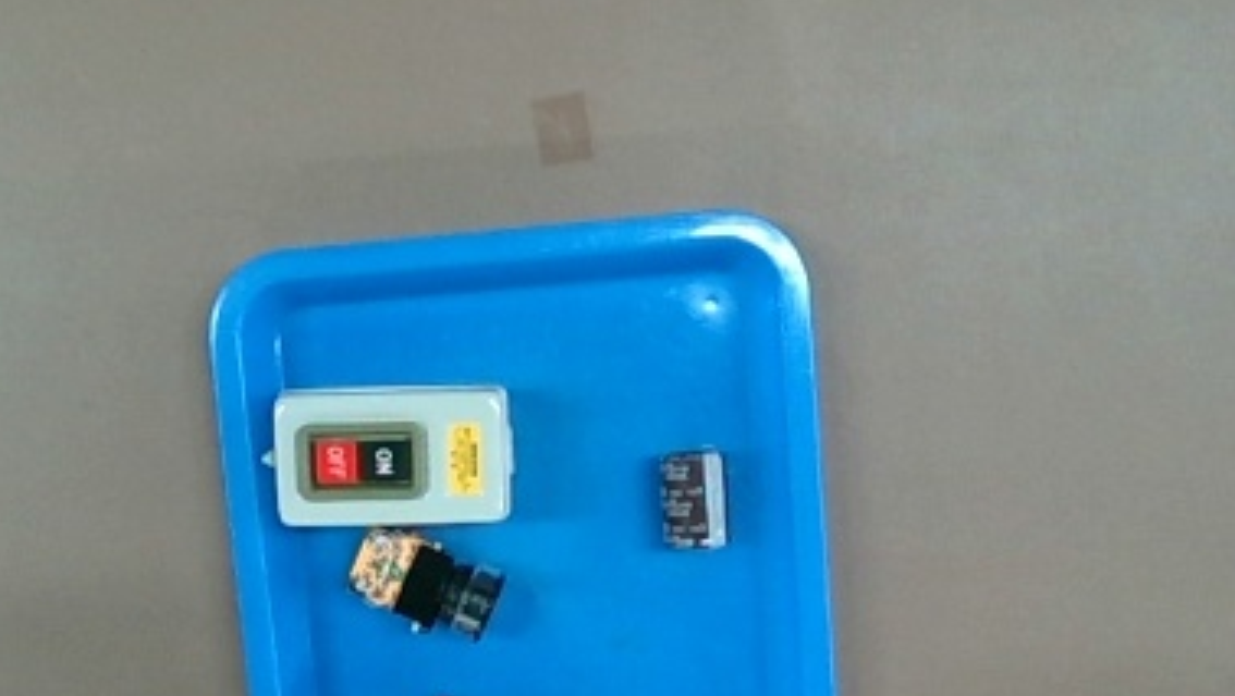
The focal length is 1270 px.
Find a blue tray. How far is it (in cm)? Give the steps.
Pixel: (642, 694)
Endpoints: (243, 616), (826, 568)
Size in pixels = √((826 − 243)² + (616 − 568)²) = 585 px
Physical size ≈ 25.9 cm
Depth = focal length × physical size / size in pixels = 1270 × 25.9 / 585 = 56.2 cm
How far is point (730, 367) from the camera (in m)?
0.577
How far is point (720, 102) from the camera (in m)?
0.565
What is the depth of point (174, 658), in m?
0.599
